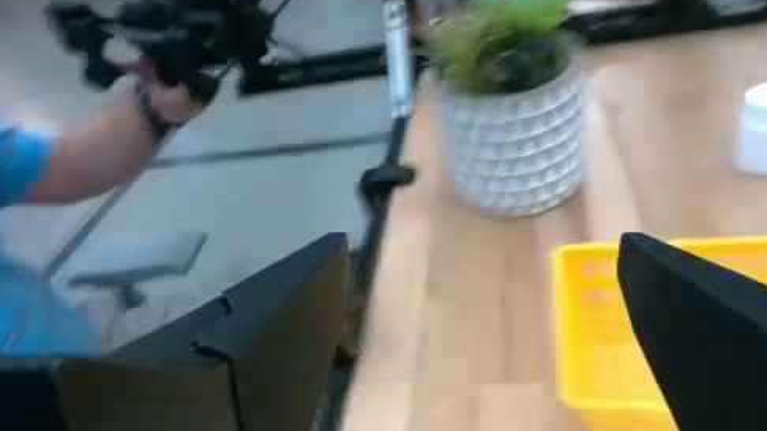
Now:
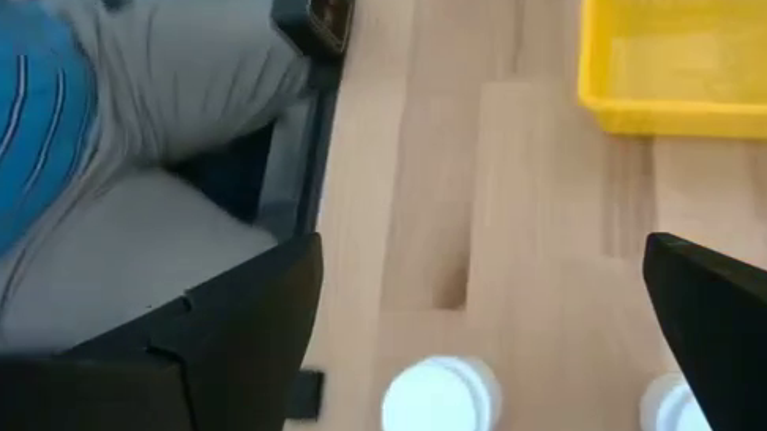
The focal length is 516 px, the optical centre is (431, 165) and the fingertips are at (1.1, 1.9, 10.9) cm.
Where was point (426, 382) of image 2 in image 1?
out of view
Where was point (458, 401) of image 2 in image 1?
out of view
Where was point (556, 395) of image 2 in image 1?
out of view
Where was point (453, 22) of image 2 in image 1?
[453, 332]
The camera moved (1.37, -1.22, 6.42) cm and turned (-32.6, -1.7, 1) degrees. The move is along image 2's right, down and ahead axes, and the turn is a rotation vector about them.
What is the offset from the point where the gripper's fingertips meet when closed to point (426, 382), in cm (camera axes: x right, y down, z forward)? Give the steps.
Same point in image 1: out of view, so can't triangulate
Estimated depth ≈ 18.6 cm
Right of the camera = (x − centre x) × depth / focal length = (426 − 431) × 18.6 / 516 = -0.2 cm
Down from the camera = (y − centre y) × depth / focal length = (382 − 165) × 18.6 / 516 = 7.8 cm
From the fingertips = (right, down, depth) − fingertips = (-0.2, 7.8, 18.6) − (1.1, 1.9, 10.9) = (-1.3, 5.9, 7.7) cm
Between the fingers? no
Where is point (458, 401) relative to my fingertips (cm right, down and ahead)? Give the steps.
Same point in image 1: out of view, so can't triangulate
Estimated depth ≈ 18.0 cm
Right of the camera = (x − centre x) × depth / focal length = (458 − 431) × 18.0 / 516 = 0.9 cm
Down from the camera = (y − centre y) × depth / focal length = (401 − 165) × 18.0 / 516 = 8.2 cm
From the fingertips = (right, down, depth) − fingertips = (0.9, 8.2, 18.0) − (1.1, 1.9, 10.9) = (-0.2, 6.3, 7.1) cm
Between the fingers? no
